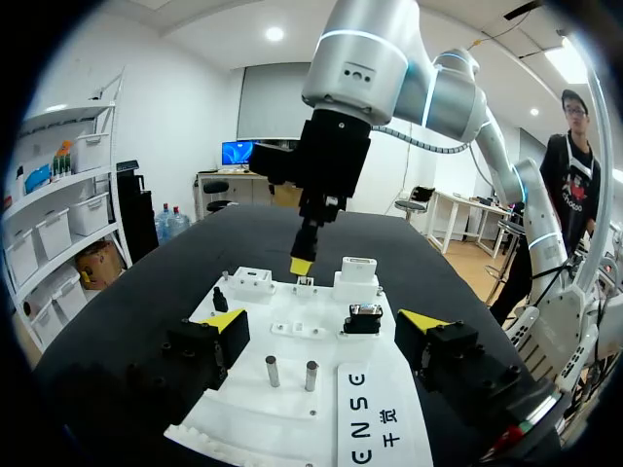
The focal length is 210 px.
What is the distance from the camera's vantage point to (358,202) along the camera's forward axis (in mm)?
2897

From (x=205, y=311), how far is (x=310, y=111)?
3.08 m

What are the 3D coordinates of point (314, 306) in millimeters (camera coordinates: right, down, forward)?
(-8, 90, 255)

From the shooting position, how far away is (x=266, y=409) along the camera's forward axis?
116 millimetres

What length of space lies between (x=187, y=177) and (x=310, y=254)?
2621 millimetres

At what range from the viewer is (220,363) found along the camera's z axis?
0.222ft

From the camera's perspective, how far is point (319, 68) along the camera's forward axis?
5.48 inches

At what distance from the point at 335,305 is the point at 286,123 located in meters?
3.08

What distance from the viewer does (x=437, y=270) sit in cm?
37.5

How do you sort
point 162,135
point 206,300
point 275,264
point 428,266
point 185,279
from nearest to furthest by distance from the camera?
point 206,300 < point 185,279 < point 275,264 < point 428,266 < point 162,135

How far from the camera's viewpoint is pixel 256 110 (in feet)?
8.74

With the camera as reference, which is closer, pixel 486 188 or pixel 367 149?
pixel 367 149

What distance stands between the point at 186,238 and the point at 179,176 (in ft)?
7.09

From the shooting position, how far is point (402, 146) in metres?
2.54

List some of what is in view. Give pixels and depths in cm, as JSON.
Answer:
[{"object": "white connector block", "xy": [357, 272], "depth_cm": 26.2}, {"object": "small socket", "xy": [304, 282], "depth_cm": 27.8}, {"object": "dark port block", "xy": [361, 320], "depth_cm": 19.6}]

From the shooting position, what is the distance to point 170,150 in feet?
5.53

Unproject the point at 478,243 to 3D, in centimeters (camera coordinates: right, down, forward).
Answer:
(257.5, 9.8, 263.8)

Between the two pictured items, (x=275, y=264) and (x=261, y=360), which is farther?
(x=275, y=264)
